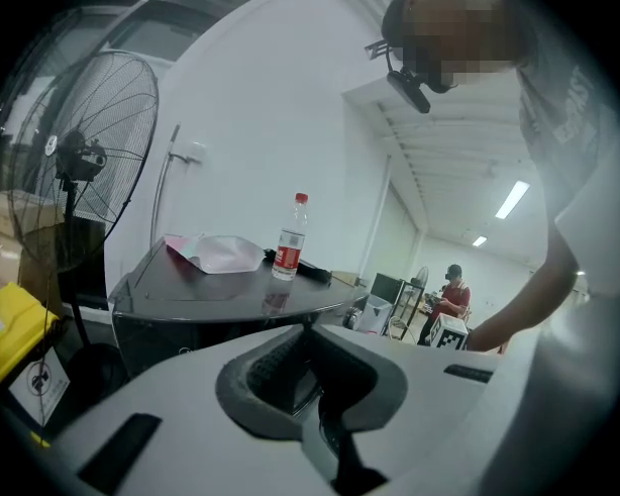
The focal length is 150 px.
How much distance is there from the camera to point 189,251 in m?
0.26

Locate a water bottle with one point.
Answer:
(287,239)

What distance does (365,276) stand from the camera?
2.26 metres

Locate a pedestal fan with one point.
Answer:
[83, 174]

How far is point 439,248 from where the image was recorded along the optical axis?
364.0 centimetres

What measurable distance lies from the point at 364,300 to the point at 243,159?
93.2cm

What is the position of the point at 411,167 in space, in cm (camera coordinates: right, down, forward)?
(174.0, -138.6, 217.6)

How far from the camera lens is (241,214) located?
0.86m

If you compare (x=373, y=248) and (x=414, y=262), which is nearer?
(x=373, y=248)

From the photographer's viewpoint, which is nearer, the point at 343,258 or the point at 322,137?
the point at 322,137

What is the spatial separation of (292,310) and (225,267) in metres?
0.18

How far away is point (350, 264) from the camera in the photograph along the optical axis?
5.994ft

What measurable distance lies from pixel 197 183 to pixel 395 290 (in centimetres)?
253.1

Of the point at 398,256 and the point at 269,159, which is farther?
the point at 398,256

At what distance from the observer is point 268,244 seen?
1.03m

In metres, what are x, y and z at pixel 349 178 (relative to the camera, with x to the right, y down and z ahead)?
(0.398, -0.696, 1.425)

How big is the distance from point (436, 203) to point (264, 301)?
4.21 metres

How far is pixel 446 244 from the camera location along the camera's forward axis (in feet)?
11.54

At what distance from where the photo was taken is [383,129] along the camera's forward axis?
1.52 m
